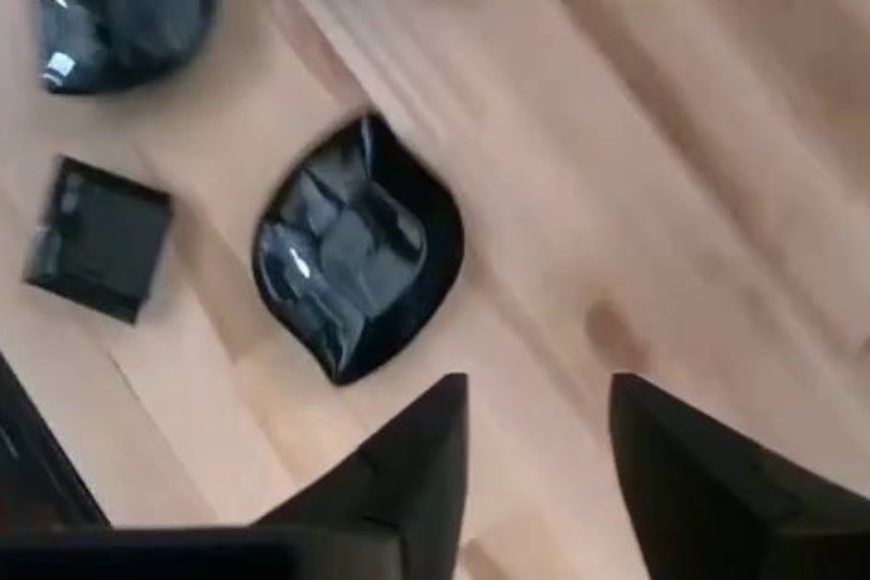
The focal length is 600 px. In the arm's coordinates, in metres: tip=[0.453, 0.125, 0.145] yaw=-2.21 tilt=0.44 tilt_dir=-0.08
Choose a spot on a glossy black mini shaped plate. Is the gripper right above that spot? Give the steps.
Glossy black mini shaped plate: pixel (358, 240)
Where the gripper would land: (598, 339)
Offset right in the image ≈ -0.093 m
Offset up in the image ≈ 0.039 m
Image right, in the arm's axes = (cos(yaw), sin(yaw)) = (cos(-2.21), sin(-2.21)) = (-0.597, -0.803)
Image up, in the arm's axes = (-sin(yaw), cos(yaw)) = (0.803, -0.597)
Move = offset right × image right + offset up × image up = -0.093 × (-0.597, -0.803) + 0.039 × (0.803, -0.597) = (0.087, 0.051) m
Goal = tip + move = (0.453, 0.125) + (0.087, 0.051) = (0.540, 0.176) m
Length of the move = √(0.087² + 0.051²) = 0.101 m
Lined up (within 0.02 m)? 0.101 ≥ 0.02, so no
